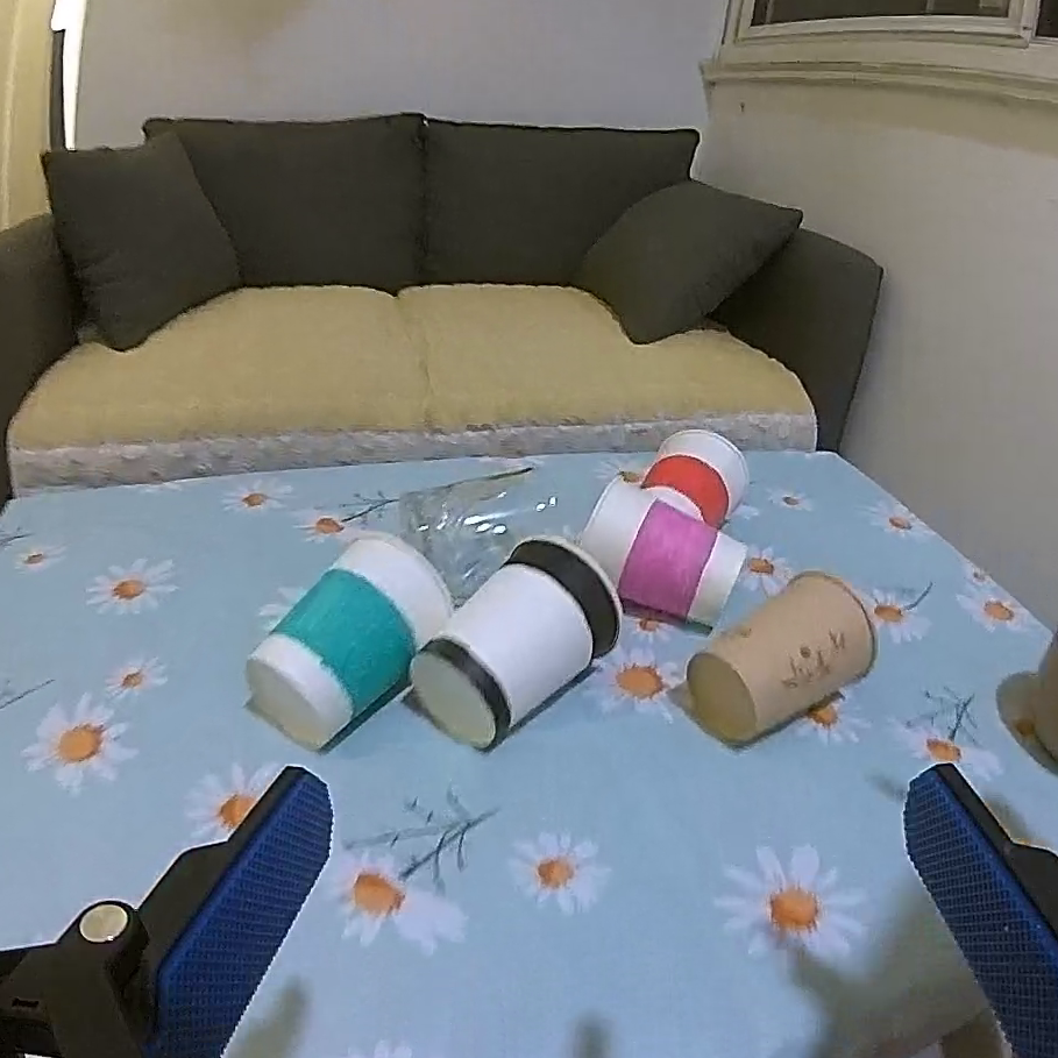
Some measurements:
### After a horizontal flip of the image, would the teal cup seen at (345, 654) sit on the left side of the brown cup seen at (786, 654)? Answer in JSON.
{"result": "no"}

### If the pink cup seen at (662, 566) is nudged a bit to the right in the camera view, does the horizontal gap between it and the teal cup seen at (345, 654) shrink? Answer in JSON.
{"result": "no"}

### Panning which way, right or left, would be a mistake if you want the brown cup seen at (786, 654) centred in the shot? Answer in JSON.
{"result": "left"}

### Should a centred tool travel away from or towards the left side of the frame to grab the red cup seen at (697, 477)? Answer in JSON.
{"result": "away from"}

### Placing a thin print of this photo face down on a lightbox and looking down through the paper, which side would the red cup seen at (697, 477) appear on: left or right? Answer in JSON.
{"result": "left"}

